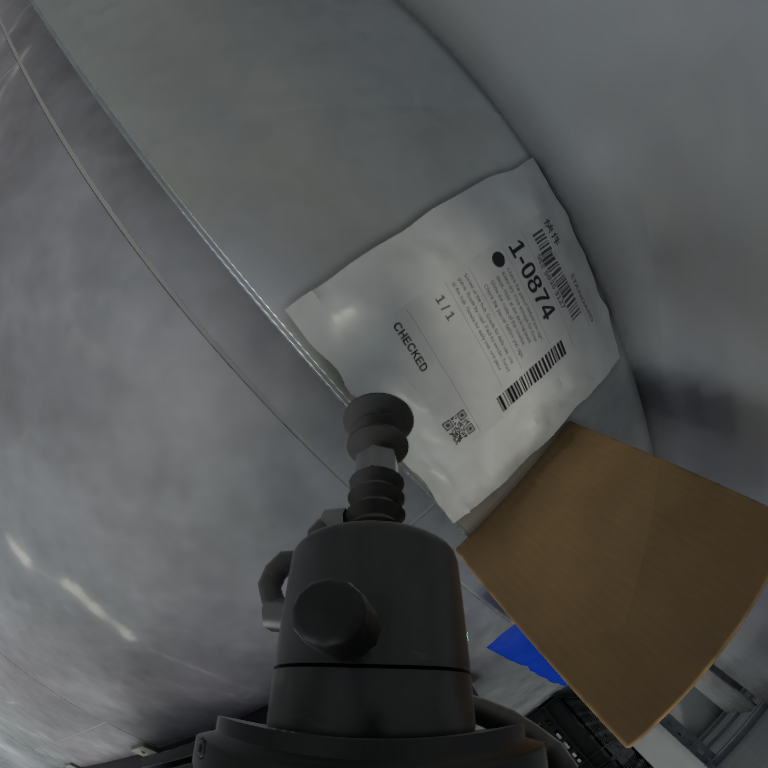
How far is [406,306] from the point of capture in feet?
0.600

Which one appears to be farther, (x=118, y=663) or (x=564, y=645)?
(x=118, y=663)

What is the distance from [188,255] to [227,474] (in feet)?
0.529

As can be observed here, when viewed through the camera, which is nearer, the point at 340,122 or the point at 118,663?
the point at 340,122

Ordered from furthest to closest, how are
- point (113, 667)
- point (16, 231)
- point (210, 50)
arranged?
point (113, 667) > point (16, 231) > point (210, 50)

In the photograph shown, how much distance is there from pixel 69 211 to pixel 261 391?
0.692 ft

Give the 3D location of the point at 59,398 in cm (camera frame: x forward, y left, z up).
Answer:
(19.1, 24.8, -1.1)

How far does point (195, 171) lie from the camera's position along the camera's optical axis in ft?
0.482

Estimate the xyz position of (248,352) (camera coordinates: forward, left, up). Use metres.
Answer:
(0.233, 0.094, 0.022)

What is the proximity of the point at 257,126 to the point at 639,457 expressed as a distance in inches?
11.86

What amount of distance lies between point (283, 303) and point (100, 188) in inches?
7.24

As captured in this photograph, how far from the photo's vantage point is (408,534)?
6.6 centimetres

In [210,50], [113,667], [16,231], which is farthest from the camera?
[113,667]

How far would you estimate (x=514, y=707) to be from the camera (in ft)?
1.645

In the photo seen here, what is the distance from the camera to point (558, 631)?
14.4cm

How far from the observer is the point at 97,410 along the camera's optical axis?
0.204 m

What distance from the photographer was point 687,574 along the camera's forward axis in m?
0.113

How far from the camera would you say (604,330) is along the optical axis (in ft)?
0.786

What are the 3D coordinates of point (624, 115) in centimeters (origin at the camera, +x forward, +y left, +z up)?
(12.0, -12.9, 14.4)

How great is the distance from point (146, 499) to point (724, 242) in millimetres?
425

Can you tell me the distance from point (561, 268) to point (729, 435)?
0.670ft

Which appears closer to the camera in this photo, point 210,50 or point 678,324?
point 210,50

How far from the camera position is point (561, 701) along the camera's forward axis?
1.749ft
